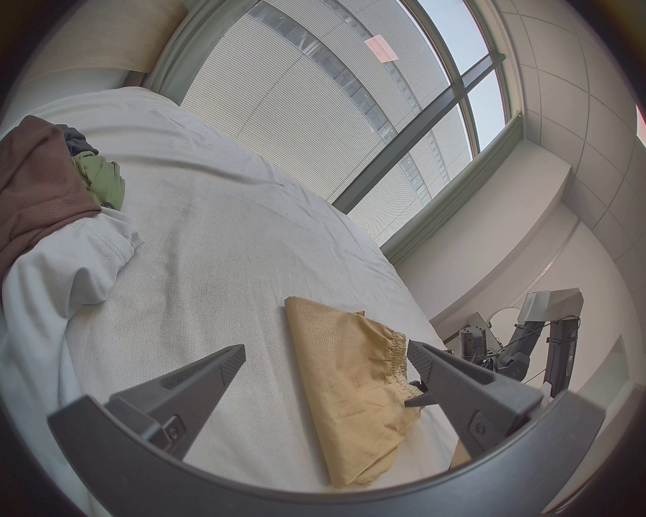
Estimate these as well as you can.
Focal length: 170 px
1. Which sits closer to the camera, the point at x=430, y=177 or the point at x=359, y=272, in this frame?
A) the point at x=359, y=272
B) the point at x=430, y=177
A
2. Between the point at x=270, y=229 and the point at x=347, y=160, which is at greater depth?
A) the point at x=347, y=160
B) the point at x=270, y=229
A
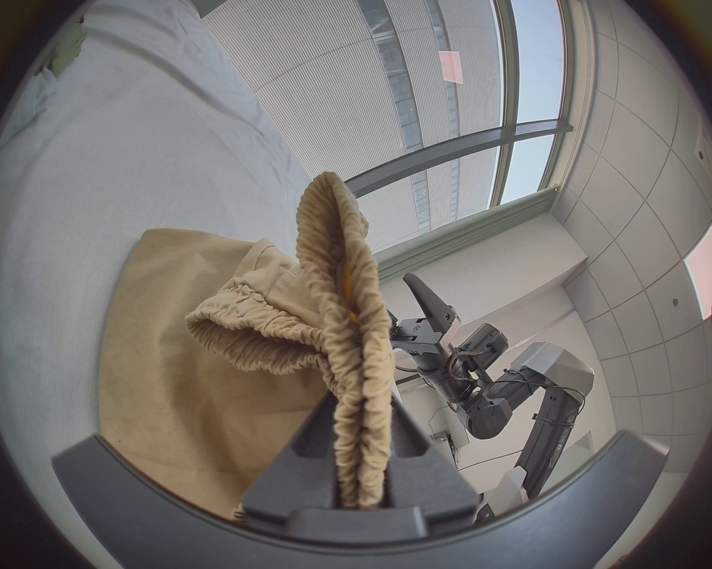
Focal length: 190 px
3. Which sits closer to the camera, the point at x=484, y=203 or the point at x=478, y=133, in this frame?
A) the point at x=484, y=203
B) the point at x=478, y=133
B
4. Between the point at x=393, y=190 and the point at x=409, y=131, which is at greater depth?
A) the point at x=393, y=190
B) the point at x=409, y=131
A
